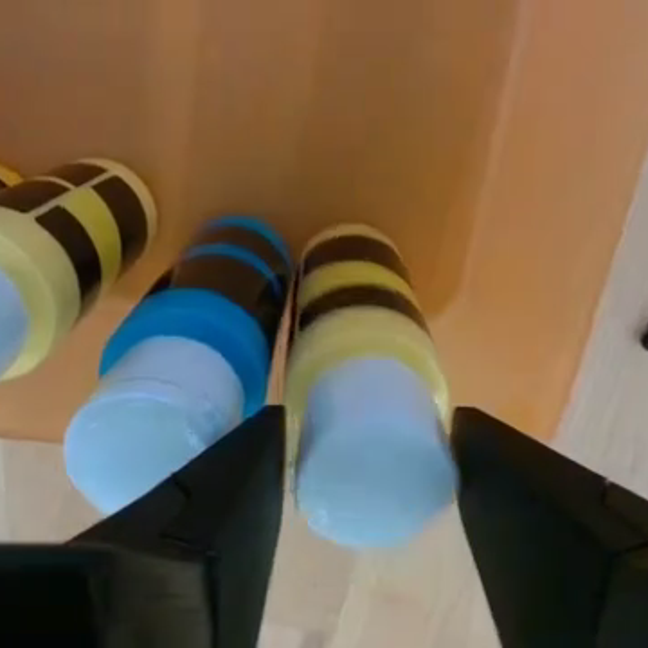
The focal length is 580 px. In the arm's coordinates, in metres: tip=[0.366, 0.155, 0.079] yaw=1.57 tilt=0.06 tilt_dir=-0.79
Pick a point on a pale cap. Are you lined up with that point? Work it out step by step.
Pale cap: at (362, 416)
Where the gripper would land: (367, 431)
Gap right in the image ≈ -0.001 m
Gap up in the image ≈ 0.012 m
Image right, in the arm's axes = (cos(yaw), sin(yaw)) = (cos(1.57), sin(1.57)) = (0.001, 1.000)
Image up, in the arm's axes = (-sin(yaw), cos(yaw)) = (-1.000, 0.001)
Move = gap right * image right + gap up * image up = -0.001 * (0.001, 1.000) + 0.012 * (-1.000, 0.001) = (-0.012, -0.001) m
Goal = tip + move = (0.366, 0.155) + (-0.012, -0.001) = (0.354, 0.154) m
Distance to move = sqrt((-0.012)^2 + (-0.001)^2) = 0.012 m
Lined up (within 0.02 m)? 0.012 < 0.02, so yes
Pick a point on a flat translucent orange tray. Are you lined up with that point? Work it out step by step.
Flat translucent orange tray: at (272, 108)
Where the gripper would land: (367, 431)
Gap right in the image ≈ -0.025 m
Gap up in the image ≈ 0.055 m
Image right, in the arm's axes = (cos(yaw), sin(yaw)) = (cos(1.57), sin(1.57)) = (0.001, 1.000)
Image up, in the arm's axes = (-sin(yaw), cos(yaw)) = (-1.000, 0.001)
Move = gap right * image right + gap up * image up = -0.025 * (0.001, 1.000) + 0.055 * (-1.000, 0.001) = (-0.055, -0.025) m
Goal = tip + move = (0.366, 0.155) + (-0.055, -0.025) = (0.311, 0.130) m
Distance to move = sqrt((-0.055)^2 + (-0.025)^2) = 0.060 m
Lined up (within 0.02 m)? 0.060 >= 0.02, so no
